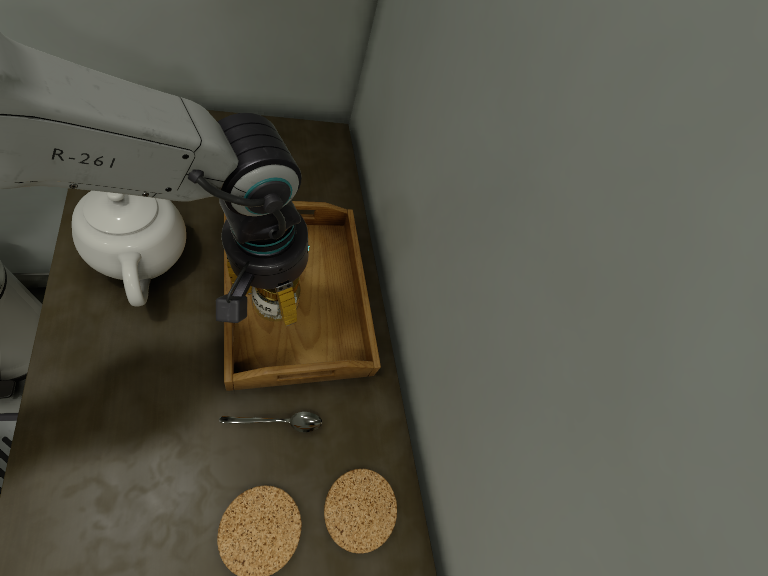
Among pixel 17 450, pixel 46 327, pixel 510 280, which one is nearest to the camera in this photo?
pixel 510 280

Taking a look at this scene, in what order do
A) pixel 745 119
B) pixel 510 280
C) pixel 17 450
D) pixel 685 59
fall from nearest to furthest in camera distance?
pixel 745 119, pixel 685 59, pixel 510 280, pixel 17 450

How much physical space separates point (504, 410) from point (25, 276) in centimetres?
147.3

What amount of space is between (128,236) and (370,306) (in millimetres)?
370

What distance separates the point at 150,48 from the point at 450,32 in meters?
0.575

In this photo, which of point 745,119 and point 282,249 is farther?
point 282,249

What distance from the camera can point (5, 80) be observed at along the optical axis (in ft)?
0.610

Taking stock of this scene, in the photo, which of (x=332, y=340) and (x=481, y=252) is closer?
(x=481, y=252)

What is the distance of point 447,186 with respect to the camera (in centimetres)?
50.1

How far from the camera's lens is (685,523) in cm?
23.6

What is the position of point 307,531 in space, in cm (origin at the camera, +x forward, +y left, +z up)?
(52.4, 9.8, -31.3)

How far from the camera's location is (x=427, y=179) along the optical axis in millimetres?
555

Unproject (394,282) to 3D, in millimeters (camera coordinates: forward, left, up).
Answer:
(693, -18, 9)

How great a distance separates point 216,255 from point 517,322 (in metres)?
0.509

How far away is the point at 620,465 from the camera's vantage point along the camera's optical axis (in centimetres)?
27.6

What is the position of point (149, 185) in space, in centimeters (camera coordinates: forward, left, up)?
(27.2, 15.7, 6.8)

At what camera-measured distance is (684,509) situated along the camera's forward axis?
23.6 centimetres

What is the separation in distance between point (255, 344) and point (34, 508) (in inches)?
11.93

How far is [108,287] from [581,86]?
650 millimetres

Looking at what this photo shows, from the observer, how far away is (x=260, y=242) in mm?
397

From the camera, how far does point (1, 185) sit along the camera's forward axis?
0.713 ft

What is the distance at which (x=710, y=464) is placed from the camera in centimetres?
22.2

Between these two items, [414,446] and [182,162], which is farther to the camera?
[414,446]
